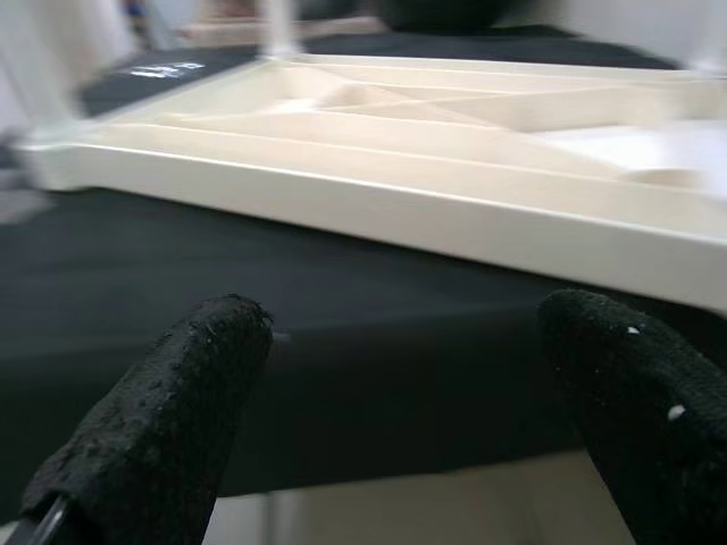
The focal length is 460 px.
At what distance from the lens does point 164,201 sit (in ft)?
1.099

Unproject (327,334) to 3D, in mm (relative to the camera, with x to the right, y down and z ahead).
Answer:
(-19, 29, 220)

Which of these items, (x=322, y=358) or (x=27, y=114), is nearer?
(x=322, y=358)

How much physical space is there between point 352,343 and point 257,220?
128 mm

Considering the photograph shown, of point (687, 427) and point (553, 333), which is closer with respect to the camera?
point (687, 427)

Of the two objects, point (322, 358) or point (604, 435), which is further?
point (322, 358)

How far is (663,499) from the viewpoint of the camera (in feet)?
0.208

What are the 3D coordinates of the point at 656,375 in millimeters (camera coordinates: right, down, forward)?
(42, 15, 67)

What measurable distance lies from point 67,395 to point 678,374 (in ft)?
0.772

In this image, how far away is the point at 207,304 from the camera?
3.46 inches

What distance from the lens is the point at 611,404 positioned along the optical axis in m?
0.075

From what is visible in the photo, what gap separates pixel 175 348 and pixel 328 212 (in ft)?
0.685

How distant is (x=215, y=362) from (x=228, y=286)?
0.184 metres

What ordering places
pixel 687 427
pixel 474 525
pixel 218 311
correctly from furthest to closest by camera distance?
pixel 474 525
pixel 218 311
pixel 687 427

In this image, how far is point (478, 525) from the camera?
2.514ft

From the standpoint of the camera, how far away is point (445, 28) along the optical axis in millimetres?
896

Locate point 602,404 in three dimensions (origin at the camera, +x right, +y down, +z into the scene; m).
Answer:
(0.040, 0.022, 0.078)

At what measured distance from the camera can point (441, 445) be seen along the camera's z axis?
0.248 m

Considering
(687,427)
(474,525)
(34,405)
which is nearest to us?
(687,427)

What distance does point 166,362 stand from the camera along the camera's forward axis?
6.9 centimetres

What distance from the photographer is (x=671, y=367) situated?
2.64 inches
